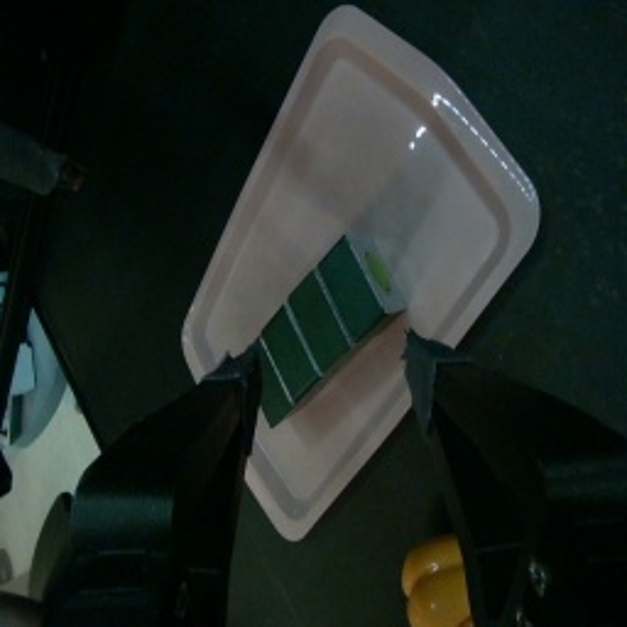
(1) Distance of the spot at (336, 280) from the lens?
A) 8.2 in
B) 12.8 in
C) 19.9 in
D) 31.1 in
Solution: A) 8.2 in
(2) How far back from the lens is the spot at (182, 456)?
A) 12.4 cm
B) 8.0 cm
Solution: B) 8.0 cm
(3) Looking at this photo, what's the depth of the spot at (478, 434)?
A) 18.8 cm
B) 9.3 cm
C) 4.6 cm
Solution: B) 9.3 cm
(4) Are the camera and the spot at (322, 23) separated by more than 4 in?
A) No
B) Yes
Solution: B) Yes
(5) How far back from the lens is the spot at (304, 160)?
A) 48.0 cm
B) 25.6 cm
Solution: B) 25.6 cm
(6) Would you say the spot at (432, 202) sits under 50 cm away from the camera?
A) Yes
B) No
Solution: A) Yes
